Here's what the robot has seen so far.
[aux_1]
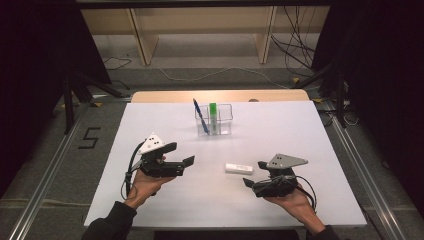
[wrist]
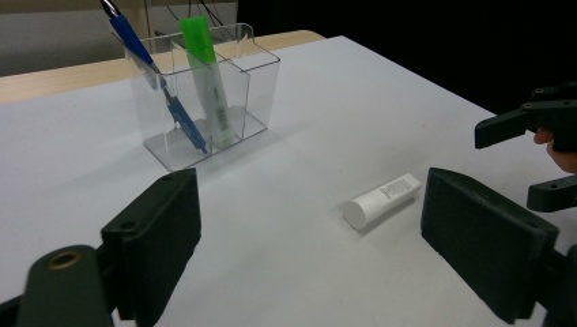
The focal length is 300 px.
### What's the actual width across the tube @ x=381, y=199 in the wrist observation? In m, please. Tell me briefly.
The real-world width of the tube @ x=381, y=199 in the wrist observation is close to 0.022 meters.

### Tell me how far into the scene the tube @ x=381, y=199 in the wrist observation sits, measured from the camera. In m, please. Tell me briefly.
The depth of the tube @ x=381, y=199 in the wrist observation is 0.266 meters.

